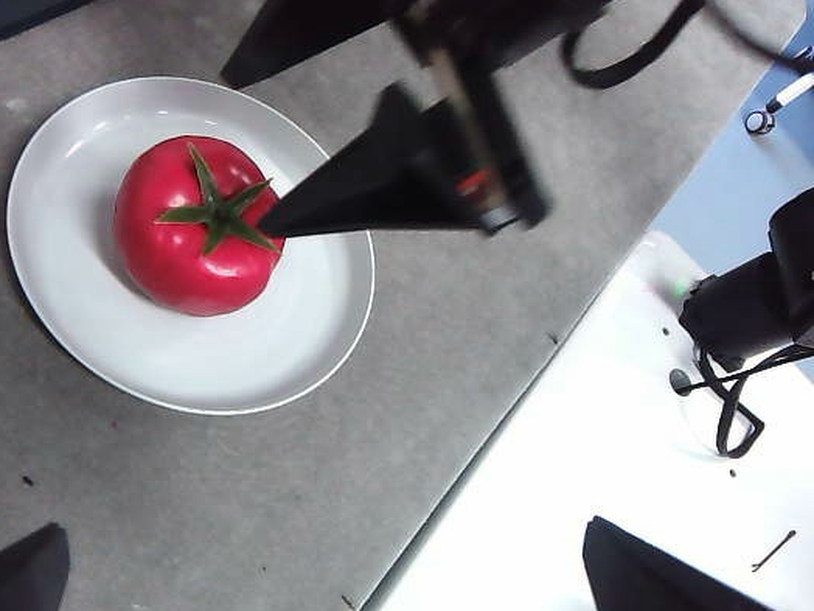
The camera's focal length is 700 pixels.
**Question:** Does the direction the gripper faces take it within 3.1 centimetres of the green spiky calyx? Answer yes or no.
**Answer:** No

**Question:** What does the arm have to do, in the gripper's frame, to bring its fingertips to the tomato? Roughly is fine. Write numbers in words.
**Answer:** Left: six centimetres, up: three centimetres, forward: twenty-two centimetres

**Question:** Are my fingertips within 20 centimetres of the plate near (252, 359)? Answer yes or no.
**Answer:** No

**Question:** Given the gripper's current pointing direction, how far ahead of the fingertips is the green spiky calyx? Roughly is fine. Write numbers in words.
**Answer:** Twenty-two centimetres

